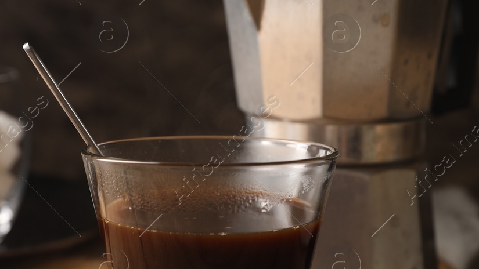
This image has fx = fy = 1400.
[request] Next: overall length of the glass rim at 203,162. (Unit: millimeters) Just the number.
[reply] 84
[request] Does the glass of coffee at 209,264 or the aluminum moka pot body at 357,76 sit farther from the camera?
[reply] aluminum moka pot body
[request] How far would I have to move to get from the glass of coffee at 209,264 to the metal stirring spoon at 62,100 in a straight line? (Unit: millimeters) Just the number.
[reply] 78
